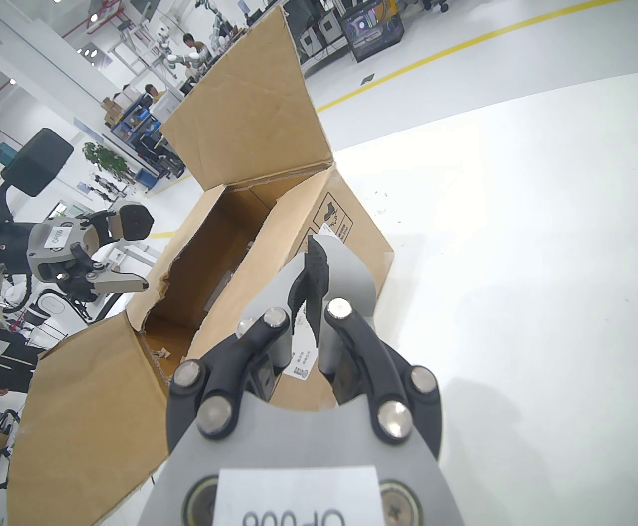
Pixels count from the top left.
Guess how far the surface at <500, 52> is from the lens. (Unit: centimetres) 127
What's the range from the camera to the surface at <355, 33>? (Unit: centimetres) 220
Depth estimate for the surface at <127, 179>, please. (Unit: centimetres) 507
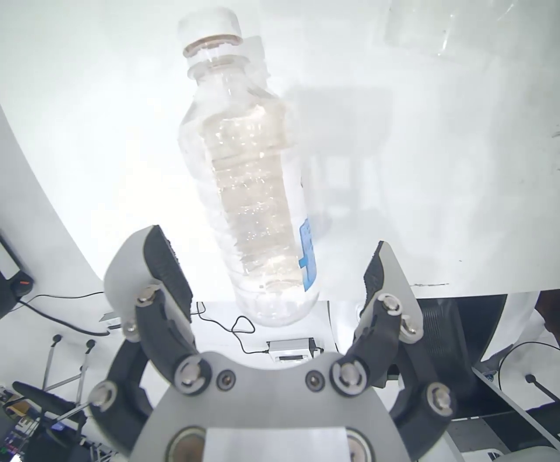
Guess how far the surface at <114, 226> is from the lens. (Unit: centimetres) 20
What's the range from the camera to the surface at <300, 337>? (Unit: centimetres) 120
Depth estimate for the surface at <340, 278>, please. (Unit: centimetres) 20
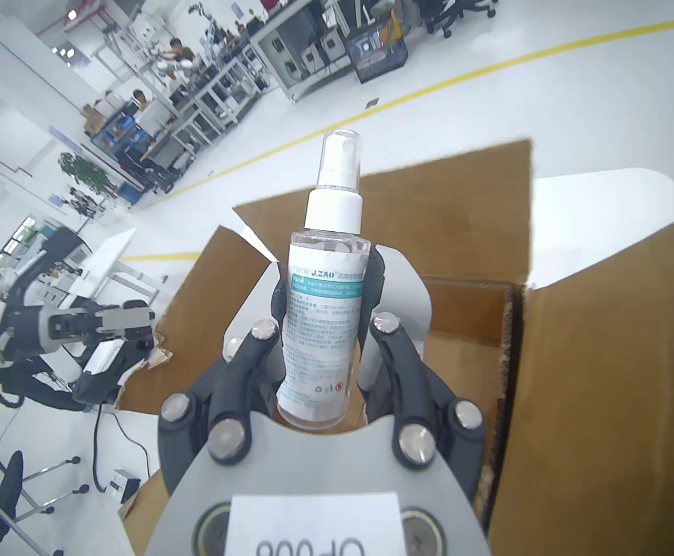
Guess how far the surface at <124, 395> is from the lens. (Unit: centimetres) 24
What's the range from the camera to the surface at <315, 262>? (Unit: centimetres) 11
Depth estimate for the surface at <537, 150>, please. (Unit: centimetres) 112
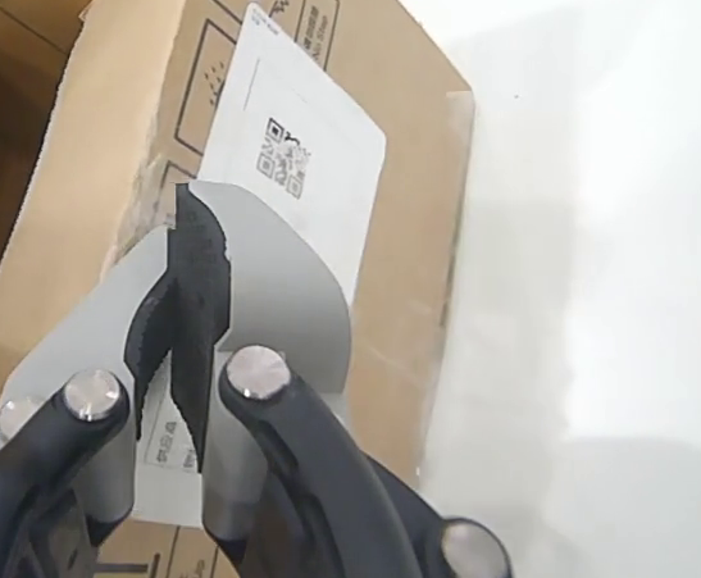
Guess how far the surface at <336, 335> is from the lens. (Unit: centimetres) 10
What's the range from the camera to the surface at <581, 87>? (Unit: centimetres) 25
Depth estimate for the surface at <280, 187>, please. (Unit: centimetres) 17
